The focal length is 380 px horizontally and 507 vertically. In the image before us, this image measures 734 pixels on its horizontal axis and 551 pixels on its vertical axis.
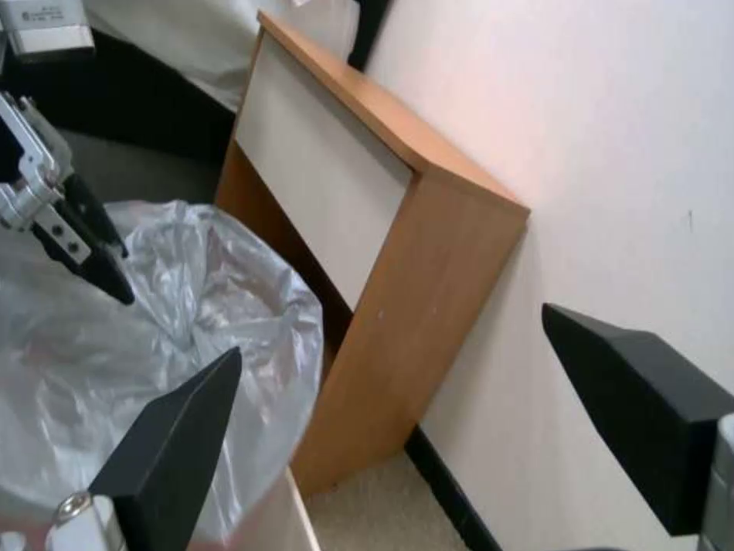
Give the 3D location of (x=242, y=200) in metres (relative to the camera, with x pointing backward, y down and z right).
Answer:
(-0.729, -0.108, -0.239)

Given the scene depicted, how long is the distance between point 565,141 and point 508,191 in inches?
3.96

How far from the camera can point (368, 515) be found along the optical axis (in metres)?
0.646

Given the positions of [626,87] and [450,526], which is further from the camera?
[450,526]

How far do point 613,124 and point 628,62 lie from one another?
67 millimetres

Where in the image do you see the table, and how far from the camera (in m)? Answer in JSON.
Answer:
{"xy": [413, 308], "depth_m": 0.525}

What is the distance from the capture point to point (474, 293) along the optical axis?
0.629 m

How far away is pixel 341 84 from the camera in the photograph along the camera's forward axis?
444 mm

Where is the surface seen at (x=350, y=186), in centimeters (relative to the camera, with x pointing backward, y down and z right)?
(-46.1, -8.1, -2.0)

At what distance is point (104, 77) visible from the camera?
574mm

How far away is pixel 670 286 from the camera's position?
506 mm

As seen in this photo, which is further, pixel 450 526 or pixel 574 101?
pixel 450 526

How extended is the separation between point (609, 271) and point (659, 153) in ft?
0.445

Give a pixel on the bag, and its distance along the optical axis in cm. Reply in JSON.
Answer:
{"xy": [197, 331], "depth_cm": 31.8}

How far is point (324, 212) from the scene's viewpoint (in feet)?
1.622

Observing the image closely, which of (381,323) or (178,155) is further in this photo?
(178,155)

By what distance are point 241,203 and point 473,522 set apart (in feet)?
2.054

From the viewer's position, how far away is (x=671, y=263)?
0.506 meters

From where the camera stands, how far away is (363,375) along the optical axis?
1.723 feet
